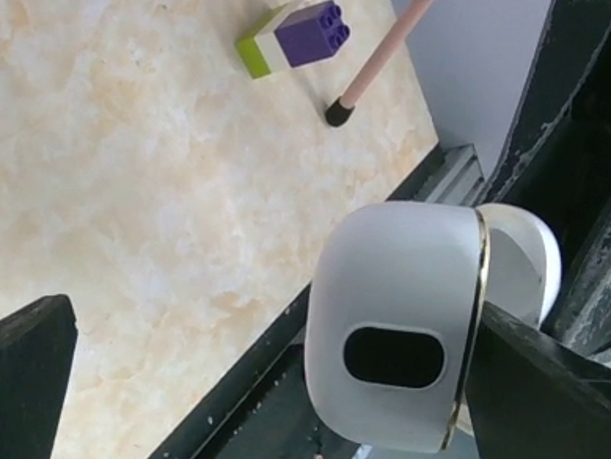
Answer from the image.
(1) What's the 3D distance the point at (607, 32) to the point at (252, 428)?
Solution: 39.9 cm
(2) Next: the point at (259, 95) or the point at (570, 201), which is closer to the camera?
Solution: the point at (570, 201)
(3) the depth at the point at (98, 241)?
Solution: 41.7 cm
(4) What depth would a depth sensor at the camera report for the point at (377, 393)?
Solution: 13.0 cm
(5) Where along the depth axis is the point at (607, 32), counting from the camera?
Solution: 18.0 cm
(6) What is the true 3D distance from the point at (259, 95) to the point at (570, 201)?
Solution: 39.2 cm
(7) I need the actual distance from the point at (98, 241) to the point at (377, 393), not the on-screen one.
Solution: 32.1 cm
